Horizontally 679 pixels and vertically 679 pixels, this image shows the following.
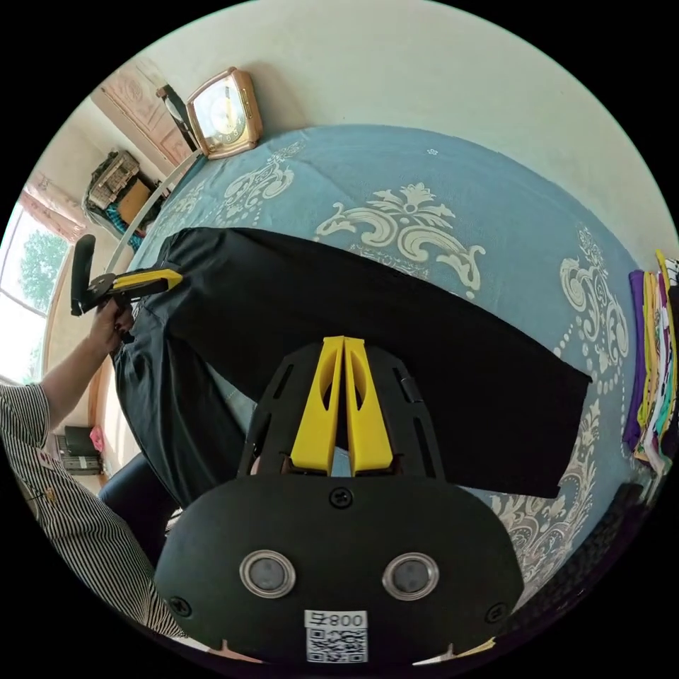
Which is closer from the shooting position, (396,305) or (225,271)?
(396,305)

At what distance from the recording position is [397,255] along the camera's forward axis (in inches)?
7.15

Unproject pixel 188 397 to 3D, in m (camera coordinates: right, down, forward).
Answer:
(-0.192, 0.063, 0.199)

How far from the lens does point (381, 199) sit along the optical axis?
0.198 metres

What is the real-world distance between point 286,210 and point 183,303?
199 millimetres

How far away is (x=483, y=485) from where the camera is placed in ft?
0.386

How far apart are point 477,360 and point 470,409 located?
0.041 m

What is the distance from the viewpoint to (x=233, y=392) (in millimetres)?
189

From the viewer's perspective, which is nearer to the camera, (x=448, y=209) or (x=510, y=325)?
(x=510, y=325)

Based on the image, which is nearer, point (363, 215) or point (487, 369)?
point (487, 369)

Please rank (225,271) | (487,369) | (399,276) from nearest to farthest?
(487,369) → (399,276) → (225,271)

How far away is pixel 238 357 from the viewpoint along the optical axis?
0.193 metres

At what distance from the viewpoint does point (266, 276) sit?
20.9 centimetres

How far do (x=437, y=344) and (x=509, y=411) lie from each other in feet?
0.291

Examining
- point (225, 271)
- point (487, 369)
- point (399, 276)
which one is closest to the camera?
point (487, 369)

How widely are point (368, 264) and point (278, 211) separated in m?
0.168

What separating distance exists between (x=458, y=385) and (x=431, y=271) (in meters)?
0.107

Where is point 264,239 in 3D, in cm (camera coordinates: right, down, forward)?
(-10.1, -13.8, 22.4)

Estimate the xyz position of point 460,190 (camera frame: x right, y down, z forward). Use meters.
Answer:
(0.150, -0.196, 0.177)

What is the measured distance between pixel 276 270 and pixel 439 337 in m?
0.181

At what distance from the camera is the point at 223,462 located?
0.171 metres

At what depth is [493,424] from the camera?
129 millimetres

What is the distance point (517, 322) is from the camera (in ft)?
0.461
